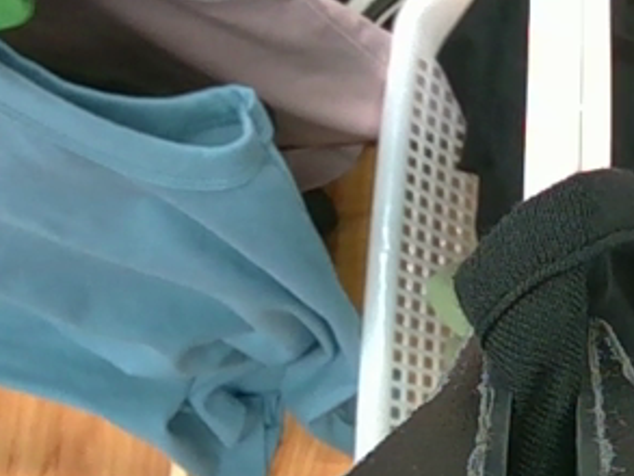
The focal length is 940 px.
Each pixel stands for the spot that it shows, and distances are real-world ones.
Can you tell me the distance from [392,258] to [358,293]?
0.13 meters

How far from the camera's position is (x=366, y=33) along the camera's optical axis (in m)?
0.54

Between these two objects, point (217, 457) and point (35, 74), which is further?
point (217, 457)

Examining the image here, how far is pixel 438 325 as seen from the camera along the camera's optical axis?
537mm

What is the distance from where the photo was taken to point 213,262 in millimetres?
451

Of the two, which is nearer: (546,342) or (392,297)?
(546,342)

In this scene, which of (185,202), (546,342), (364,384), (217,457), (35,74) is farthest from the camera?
(217,457)

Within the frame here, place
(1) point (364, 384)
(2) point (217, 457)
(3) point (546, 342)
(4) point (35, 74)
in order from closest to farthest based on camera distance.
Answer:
(3) point (546, 342)
(4) point (35, 74)
(1) point (364, 384)
(2) point (217, 457)

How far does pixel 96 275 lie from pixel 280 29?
14.8 cm

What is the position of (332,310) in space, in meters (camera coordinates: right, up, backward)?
(0.009, -0.037, -0.489)

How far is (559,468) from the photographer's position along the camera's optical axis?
92 millimetres

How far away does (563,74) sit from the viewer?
14.0cm

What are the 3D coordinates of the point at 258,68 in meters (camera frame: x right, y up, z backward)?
(-0.027, 0.085, -0.489)

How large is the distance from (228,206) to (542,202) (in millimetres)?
283

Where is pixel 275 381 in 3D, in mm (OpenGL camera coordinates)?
(-24, -95, -641)

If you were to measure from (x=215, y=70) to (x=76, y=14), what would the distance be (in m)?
0.07

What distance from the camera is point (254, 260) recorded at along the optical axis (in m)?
0.43

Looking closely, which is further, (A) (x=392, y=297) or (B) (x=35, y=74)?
(A) (x=392, y=297)

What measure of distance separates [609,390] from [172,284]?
0.41 meters

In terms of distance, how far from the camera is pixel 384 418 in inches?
19.98

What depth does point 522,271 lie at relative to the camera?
0.12m

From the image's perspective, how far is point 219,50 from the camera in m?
0.46

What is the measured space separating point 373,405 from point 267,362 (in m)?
0.11
